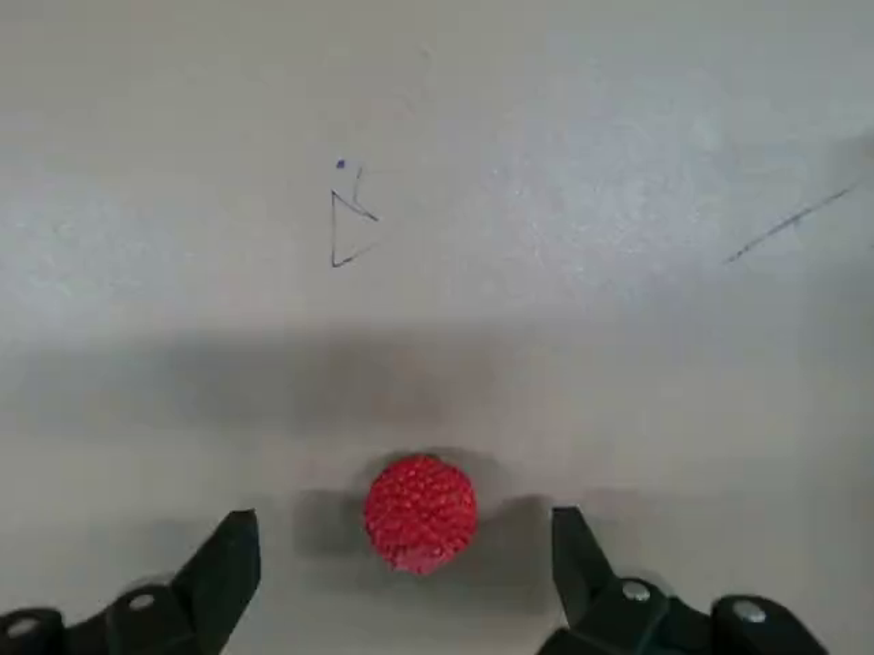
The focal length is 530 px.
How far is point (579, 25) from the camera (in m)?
0.150
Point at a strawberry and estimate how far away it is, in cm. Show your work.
Location: (421, 512)
Edge pixels: (378, 554), (462, 471)
Span in pixels = √((462 − 378)² + (554 − 471)²) = 118 px
True span ≈ 3.2 cm
Distance from the camera = focal length × true span ÷ span in pixels = 530 × 3.2 ÷ 118 = 14.4 cm
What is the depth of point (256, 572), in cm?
13.9
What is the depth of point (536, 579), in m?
0.161
